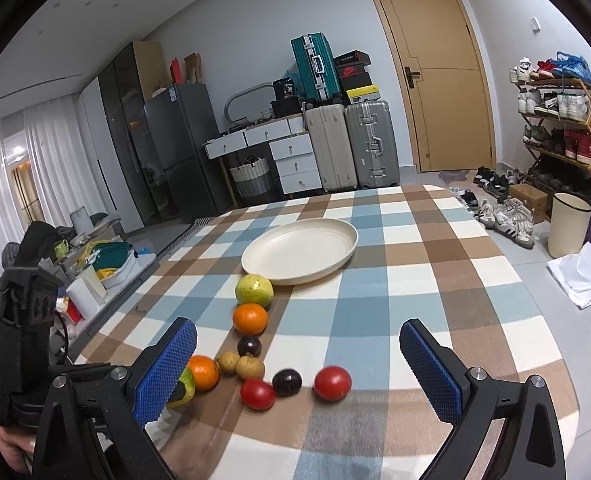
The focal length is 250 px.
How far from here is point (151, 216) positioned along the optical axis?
2.840 metres

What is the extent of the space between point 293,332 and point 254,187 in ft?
6.639

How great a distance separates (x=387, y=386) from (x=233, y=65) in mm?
2824

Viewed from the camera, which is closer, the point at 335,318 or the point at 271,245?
the point at 335,318

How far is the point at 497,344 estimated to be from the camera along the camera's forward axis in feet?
0.555

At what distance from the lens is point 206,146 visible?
2.080m

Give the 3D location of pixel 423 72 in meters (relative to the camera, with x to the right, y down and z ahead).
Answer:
(1.179, -1.579, 1.688)

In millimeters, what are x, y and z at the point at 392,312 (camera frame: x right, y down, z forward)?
(111, 82, 261)

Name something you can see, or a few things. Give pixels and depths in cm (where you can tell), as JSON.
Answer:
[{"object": "bin", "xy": [569, 223]}, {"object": "shoe rack", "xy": [557, 122]}, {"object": "checked tablecloth", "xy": [408, 280], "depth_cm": 30.0}]

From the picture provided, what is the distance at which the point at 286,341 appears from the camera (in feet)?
0.861

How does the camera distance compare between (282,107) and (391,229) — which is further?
(282,107)

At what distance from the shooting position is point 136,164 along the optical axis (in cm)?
246.1

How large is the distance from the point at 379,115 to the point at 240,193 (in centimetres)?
142.2

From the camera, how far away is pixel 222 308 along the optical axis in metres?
0.344

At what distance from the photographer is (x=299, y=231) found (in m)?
0.491

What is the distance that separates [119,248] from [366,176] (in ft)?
5.726

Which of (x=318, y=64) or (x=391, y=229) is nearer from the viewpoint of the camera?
(x=391, y=229)

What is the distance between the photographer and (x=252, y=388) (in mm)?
186
